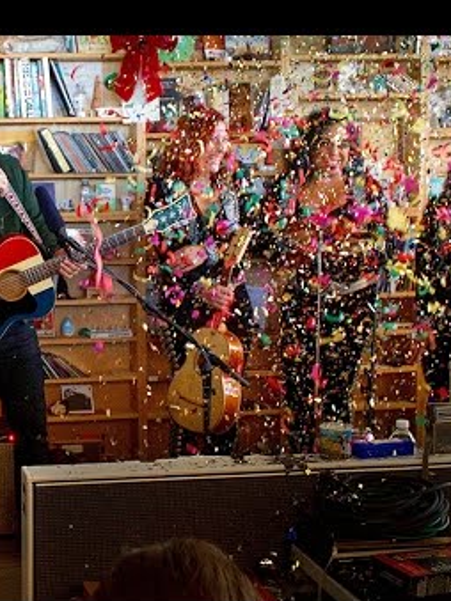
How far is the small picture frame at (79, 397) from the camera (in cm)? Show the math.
Edge pixels: (60, 399), (94, 399)
Real span: about 16.2 cm
Span in pixels = 94 - 60 = 34 px
Focal length: about 1080 px
Depth = focal length * real span / span in pixels = 1080 * 16.2 / 34 = 514.6 cm
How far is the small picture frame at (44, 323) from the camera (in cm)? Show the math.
Edge pixels: (53, 309), (53, 337)
Real span: about 13.3 cm
Span in pixels = 337 - 309 = 28 px
Depth = focal length * real span / span in pixels = 1080 * 13.3 / 28 = 513.0 cm
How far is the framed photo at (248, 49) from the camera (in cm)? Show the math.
Edge pixels: (224, 47), (271, 47)
Real span: about 22.8 cm
Span in pixels = 271 - 224 = 47 px
Depth = focal length * real span / span in pixels = 1080 * 22.8 / 47 = 523.9 cm
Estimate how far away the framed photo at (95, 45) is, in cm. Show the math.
Edge pixels: (75, 45), (110, 45)
Real span: about 16.4 cm
Span in pixels = 110 - 75 = 35 px
Depth = focal length * real span / span in pixels = 1080 * 16.4 / 35 = 506.1 cm
